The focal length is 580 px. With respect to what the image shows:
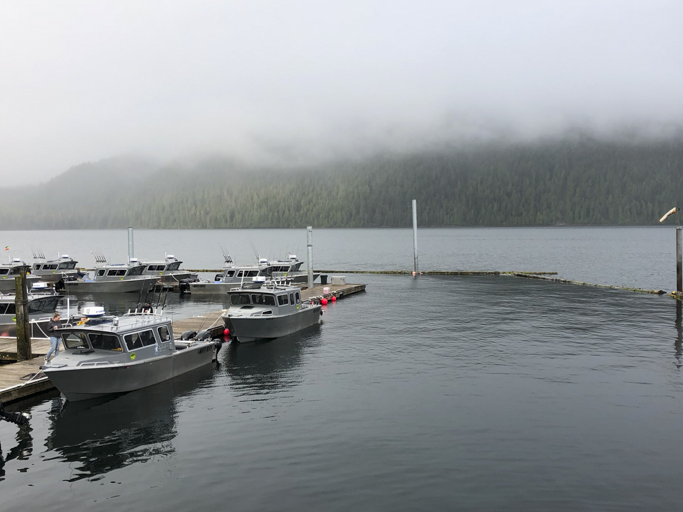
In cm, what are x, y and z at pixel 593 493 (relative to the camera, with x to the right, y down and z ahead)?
(604, 570, 1377)

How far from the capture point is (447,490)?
14111 millimetres

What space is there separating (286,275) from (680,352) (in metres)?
35.3

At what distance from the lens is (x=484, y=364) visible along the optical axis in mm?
26807

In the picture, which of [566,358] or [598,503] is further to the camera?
[566,358]

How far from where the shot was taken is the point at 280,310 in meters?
33.5

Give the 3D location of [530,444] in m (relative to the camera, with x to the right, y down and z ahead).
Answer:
(5.56, 5.55, 16.93)

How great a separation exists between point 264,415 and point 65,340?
26.6 ft

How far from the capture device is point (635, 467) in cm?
1515

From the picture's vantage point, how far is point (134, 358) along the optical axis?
22.2m

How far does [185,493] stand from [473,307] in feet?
117

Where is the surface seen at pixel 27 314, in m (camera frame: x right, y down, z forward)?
(-13.85, 2.59, 25.75)

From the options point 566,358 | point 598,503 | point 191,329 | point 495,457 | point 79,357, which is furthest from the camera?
point 191,329

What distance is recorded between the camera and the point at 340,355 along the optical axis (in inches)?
1169

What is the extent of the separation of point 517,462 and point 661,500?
3531 mm

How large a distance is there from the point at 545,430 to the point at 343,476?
702cm

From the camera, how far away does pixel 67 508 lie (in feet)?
44.5

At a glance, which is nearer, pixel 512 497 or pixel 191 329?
pixel 512 497

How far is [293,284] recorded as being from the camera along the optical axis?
5878cm

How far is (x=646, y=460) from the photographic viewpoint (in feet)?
51.0

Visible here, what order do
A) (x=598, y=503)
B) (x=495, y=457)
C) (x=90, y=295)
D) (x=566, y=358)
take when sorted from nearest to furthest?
(x=598, y=503)
(x=495, y=457)
(x=566, y=358)
(x=90, y=295)

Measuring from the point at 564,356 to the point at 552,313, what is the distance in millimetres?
15103

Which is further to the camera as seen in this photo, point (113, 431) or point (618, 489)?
point (113, 431)
